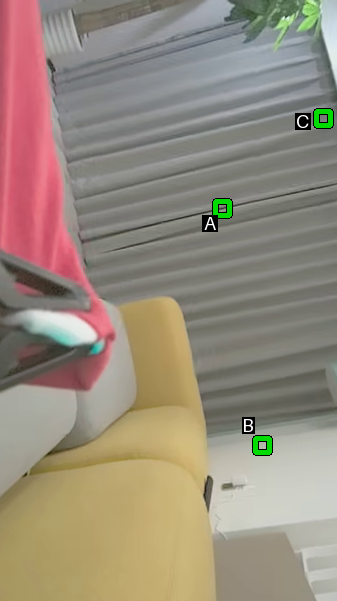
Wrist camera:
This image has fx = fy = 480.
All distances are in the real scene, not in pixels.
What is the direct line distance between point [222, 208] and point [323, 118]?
~0.95 m

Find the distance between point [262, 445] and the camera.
~2.70 m

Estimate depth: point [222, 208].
~3.56 m

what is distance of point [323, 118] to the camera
~3.58 m

